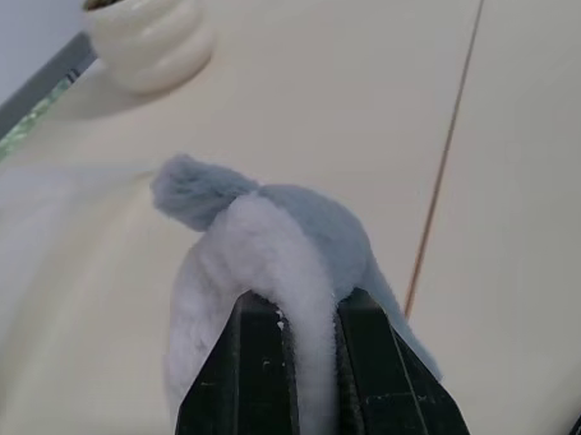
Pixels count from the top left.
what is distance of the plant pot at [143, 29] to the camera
40.7 cm
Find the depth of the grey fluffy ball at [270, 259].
8.1 cm
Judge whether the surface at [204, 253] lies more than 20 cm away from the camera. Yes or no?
no
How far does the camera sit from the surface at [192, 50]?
43.6 cm
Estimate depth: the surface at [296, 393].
6.4 cm
